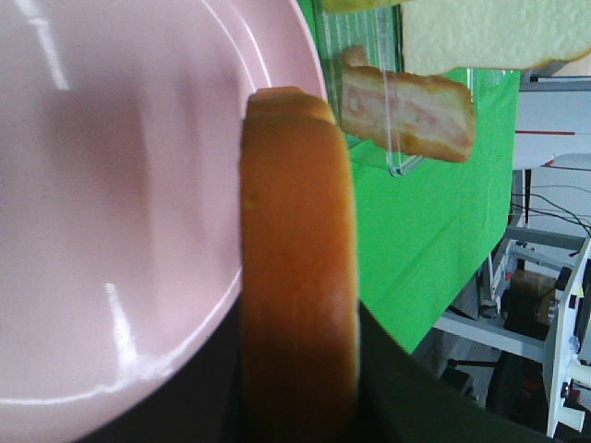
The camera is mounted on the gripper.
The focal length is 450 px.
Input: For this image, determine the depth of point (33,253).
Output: about 15.6 centimeters
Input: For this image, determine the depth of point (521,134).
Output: about 148.6 centimeters
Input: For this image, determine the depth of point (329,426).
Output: about 7.2 centimeters
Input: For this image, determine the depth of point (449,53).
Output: about 32.3 centimeters
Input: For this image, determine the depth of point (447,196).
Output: about 46.4 centimeters
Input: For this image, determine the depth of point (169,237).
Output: about 19.9 centimeters
